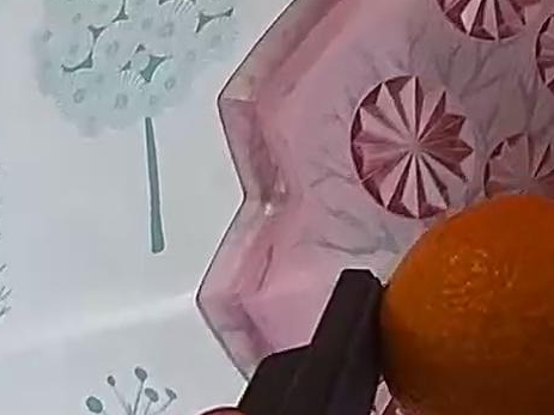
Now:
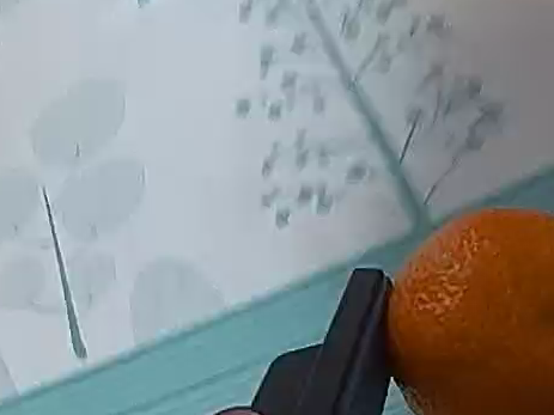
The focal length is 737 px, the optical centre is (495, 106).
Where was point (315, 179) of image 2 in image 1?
out of view
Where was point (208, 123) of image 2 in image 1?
out of view
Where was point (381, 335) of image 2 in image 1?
on the gripper
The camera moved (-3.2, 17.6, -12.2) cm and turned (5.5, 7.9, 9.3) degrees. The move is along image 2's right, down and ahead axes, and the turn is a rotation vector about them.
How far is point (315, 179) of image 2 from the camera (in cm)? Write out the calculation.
Same point in image 1: out of view, so can't triangulate
Estimated depth ≈ 23.8 cm
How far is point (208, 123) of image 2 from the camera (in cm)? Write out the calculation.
Same point in image 1: out of view, so can't triangulate
Estimated depth ≈ 24.8 cm
